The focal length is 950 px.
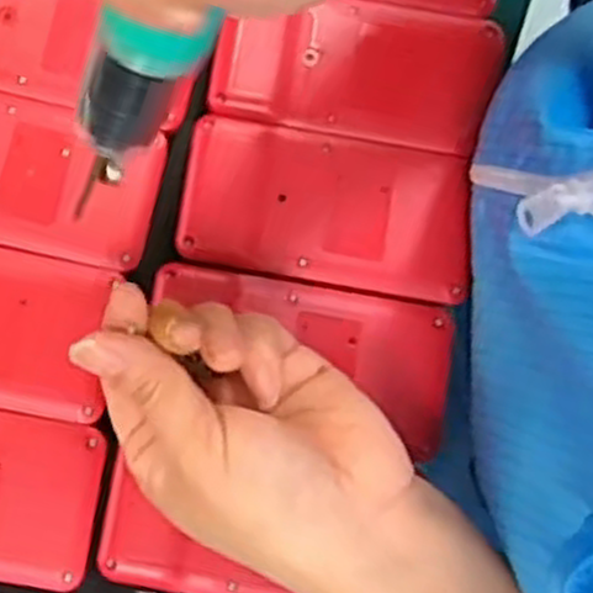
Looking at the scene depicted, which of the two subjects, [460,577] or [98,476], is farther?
[98,476]

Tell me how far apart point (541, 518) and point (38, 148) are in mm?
231

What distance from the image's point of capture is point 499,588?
0.32m

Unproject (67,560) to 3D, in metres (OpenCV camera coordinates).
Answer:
(-0.086, 0.100, 0.355)

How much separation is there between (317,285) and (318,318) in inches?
0.54

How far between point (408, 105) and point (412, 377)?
0.12m

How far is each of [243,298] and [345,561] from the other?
0.12m

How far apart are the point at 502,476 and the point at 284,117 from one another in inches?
6.54

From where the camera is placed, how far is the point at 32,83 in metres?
0.38

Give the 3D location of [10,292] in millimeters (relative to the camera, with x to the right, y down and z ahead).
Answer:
(-112, -1, 363)

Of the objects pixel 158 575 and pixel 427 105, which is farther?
pixel 427 105

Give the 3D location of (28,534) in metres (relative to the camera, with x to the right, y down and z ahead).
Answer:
(-0.100, 0.090, 0.352)

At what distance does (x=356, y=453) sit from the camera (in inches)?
12.15

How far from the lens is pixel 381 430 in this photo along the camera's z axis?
32.0 centimetres

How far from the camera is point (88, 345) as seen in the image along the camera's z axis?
29.9cm

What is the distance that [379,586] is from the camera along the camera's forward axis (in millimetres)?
295

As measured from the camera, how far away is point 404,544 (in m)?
0.30

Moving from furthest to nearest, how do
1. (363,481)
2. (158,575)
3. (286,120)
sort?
1. (286,120)
2. (158,575)
3. (363,481)

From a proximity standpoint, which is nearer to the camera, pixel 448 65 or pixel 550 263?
pixel 550 263

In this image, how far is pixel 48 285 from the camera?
367 mm

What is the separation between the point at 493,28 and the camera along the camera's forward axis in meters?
0.42

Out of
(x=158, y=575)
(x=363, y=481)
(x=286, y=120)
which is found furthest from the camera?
(x=286, y=120)

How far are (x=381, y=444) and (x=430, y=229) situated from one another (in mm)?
114
